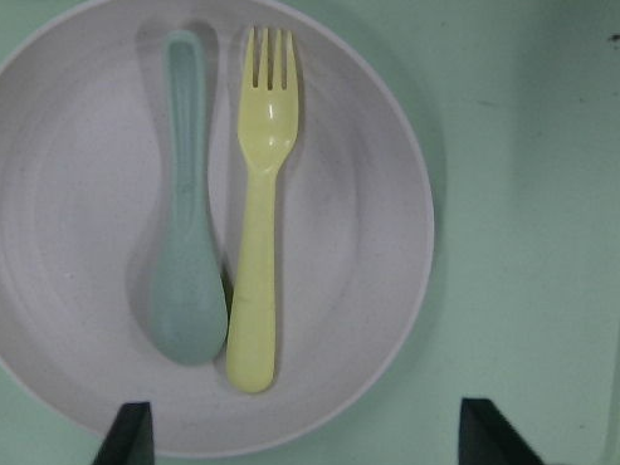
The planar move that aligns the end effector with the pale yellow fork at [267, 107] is 9 millimetres to the left and 91 millimetres up.
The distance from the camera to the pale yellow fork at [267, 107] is 245 millimetres.
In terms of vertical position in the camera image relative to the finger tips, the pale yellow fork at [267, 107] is further up.
